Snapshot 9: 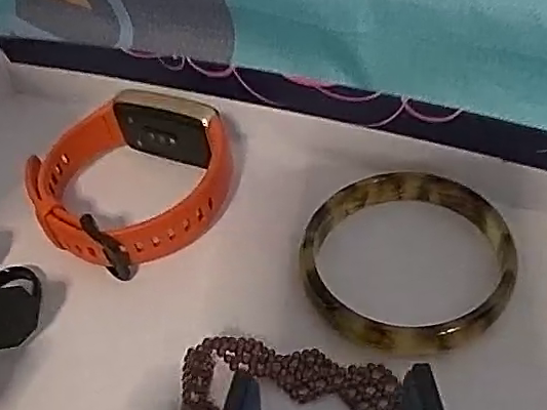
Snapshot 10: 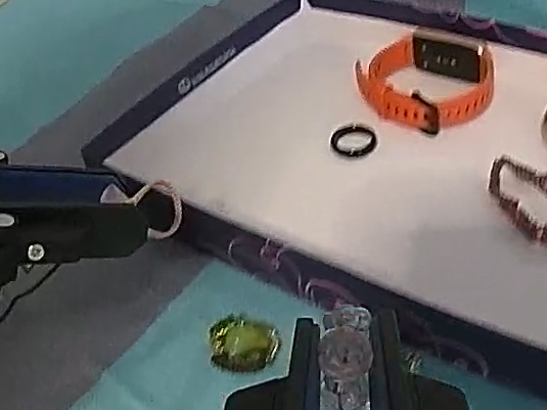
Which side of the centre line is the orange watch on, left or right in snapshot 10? right
